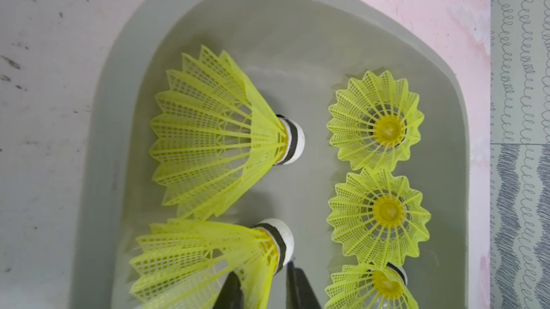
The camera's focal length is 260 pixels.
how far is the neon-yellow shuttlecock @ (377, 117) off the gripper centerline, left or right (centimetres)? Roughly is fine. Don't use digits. right by eight centimetres
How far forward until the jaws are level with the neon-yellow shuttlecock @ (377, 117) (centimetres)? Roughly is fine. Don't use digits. twelve centimetres
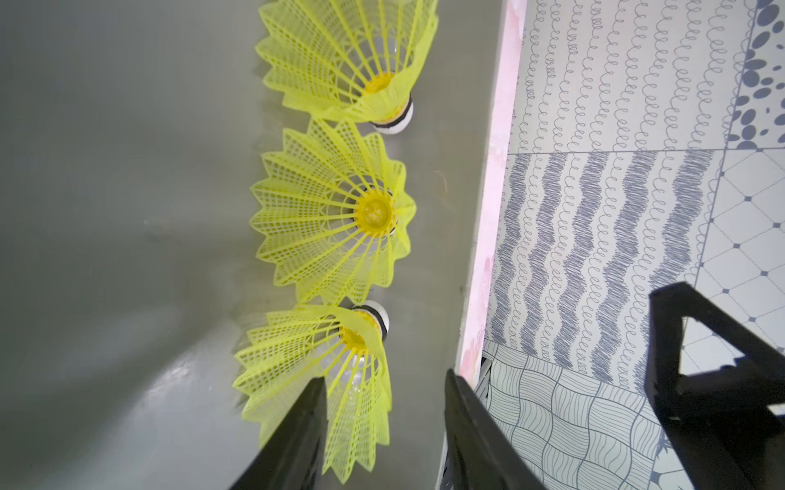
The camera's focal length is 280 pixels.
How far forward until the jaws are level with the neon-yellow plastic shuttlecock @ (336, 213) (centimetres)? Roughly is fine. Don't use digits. seven centimetres
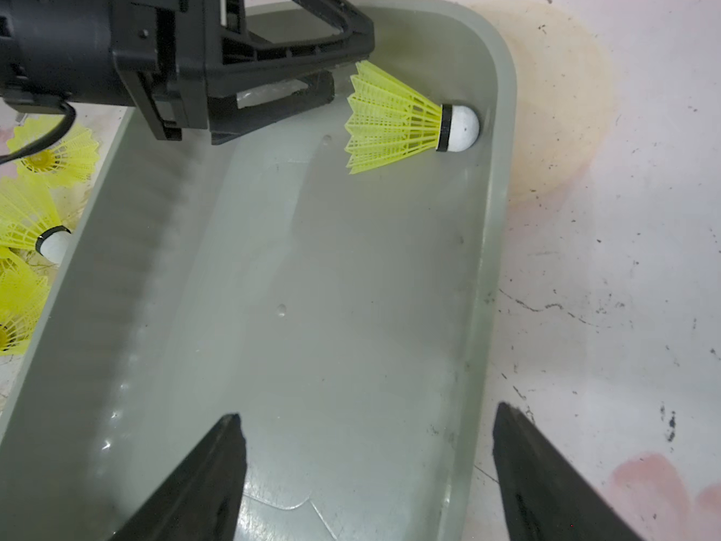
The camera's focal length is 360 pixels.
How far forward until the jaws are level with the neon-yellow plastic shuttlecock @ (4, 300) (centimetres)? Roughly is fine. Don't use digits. seventeen centimetres
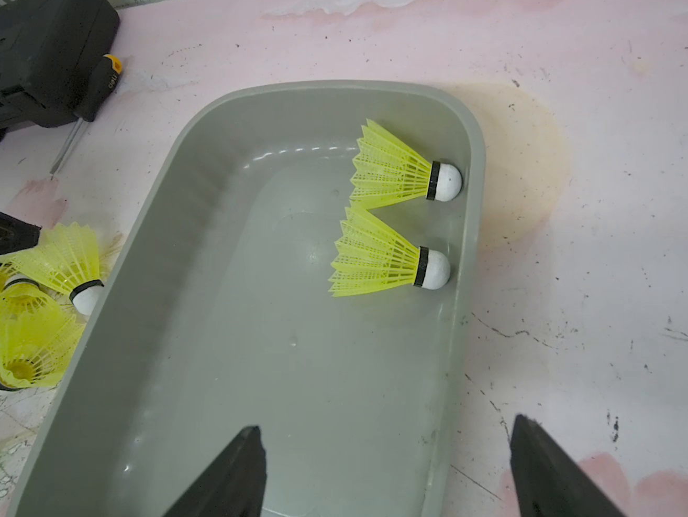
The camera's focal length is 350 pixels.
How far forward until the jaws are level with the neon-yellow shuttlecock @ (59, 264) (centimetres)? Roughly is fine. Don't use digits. twenty-two centimetres
